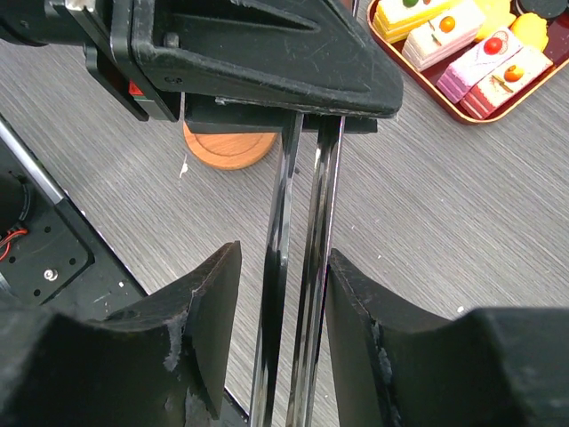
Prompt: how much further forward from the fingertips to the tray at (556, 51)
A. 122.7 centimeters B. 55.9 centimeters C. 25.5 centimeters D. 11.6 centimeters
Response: C

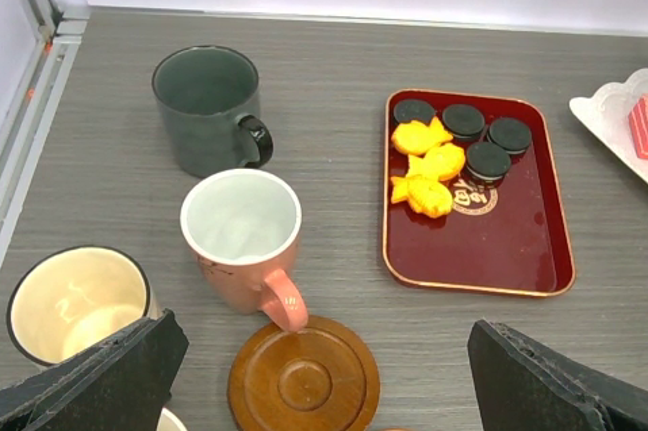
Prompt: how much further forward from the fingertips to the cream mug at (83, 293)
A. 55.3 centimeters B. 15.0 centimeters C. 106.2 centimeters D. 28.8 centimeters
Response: B

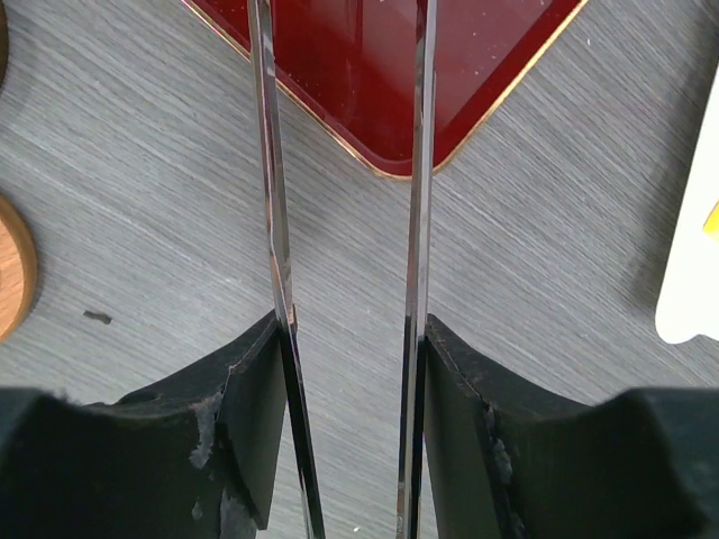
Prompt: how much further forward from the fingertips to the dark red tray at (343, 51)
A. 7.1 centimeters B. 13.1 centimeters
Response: B

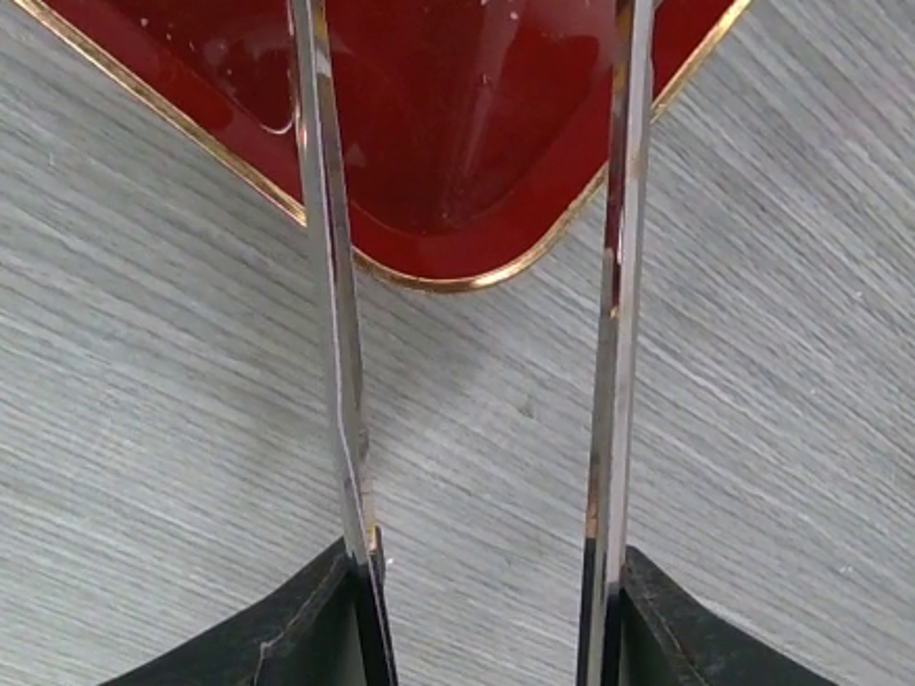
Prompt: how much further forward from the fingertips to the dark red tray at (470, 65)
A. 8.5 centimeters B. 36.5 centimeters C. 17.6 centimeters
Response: A

